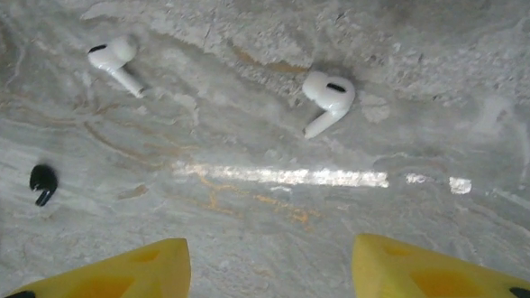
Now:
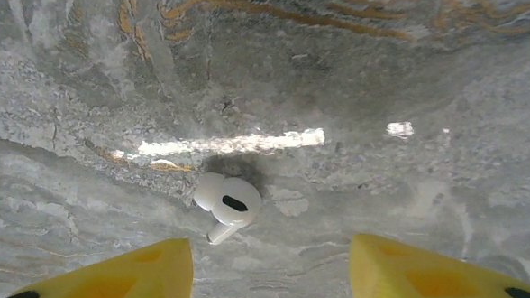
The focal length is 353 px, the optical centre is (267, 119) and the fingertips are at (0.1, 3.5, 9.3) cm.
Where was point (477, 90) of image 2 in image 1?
out of view
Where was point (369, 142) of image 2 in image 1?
[446, 55]
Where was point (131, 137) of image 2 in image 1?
[262, 39]
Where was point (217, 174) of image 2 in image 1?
[323, 73]
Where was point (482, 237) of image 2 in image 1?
out of view
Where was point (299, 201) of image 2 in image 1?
[382, 108]
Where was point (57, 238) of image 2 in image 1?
[180, 129]
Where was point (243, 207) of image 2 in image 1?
[343, 90]
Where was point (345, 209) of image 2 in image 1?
[419, 120]
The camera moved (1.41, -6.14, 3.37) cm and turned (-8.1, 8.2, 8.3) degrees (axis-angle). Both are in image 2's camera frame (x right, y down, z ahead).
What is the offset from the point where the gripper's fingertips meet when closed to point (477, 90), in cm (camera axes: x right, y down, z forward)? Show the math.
Match in image 1: out of view, so can't triangulate
Estimated depth ≈ 9.8 cm
Right of the camera = (x - centre x) × depth / focal length = (477 - 267) × 9.8 / 353 = 5.8 cm
Down from the camera = (y - centre y) × depth / focal length = (90 - 119) × 9.8 / 353 = -0.8 cm
Offset = (right, down, depth) - fingertips = (5.8, -0.8, 9.8) - (0.1, 3.5, 9.3) = (5.7, -4.3, 0.5) cm
Would the fingertips close on that exact spot? no
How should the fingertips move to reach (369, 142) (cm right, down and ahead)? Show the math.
Match in image 1: (446, 55)
Lens distortion: small
Corrected for the turn = (446, 55) rotated by (8.1, -8.2, -8.3) degrees = (378, -14)
Disparity in y = -14 - 142 = -156 px
Pixels from centre = -14 - 119 = -133 px
Depth = (focal length × move down - pixels from centre × move ahead) / disparity = (353 × (-6.14) - (-133) × 3.37) / (-156) = (-2167.42 - (-448.21)) / (-156) = -1719.21 / (-156) = 11.0 cm
Right of the camera = (x - centre x) × depth / focal length = (369 - 267) × 11.0 / 353 = 3.2 cm
Down from the camera = (y - centre y) × depth / focal length = (142 - 119) × 11.0 / 353 = 0.7 cm
Offset = (right, down, depth) - fingertips = (3.2, 0.7, 11.0) - (0.1, 3.5, 9.3) = (3.1, -2.8, 1.7) cm
Would the fingertips close on that exact spot? no
